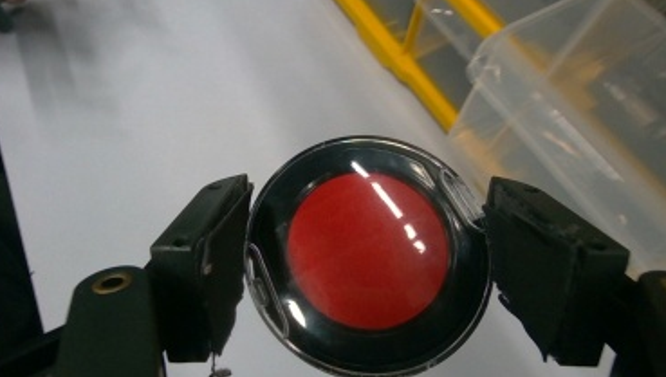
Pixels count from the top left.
please estimate depth for pixel (562, 73)
[A] 212 millimetres
[B] 1161 millimetres
[C] 659 millimetres
[D] 374 millimetres
Answer:
A
Would you say pixel (351, 78) or pixel (286, 219) is farther from the camera?
[A] pixel (286, 219)
[B] pixel (351, 78)
Answer:
B
From where this photo was taken, how far away is pixel (461, 220)?
[A] 52 millimetres
[B] 84 millimetres
Answer:
B
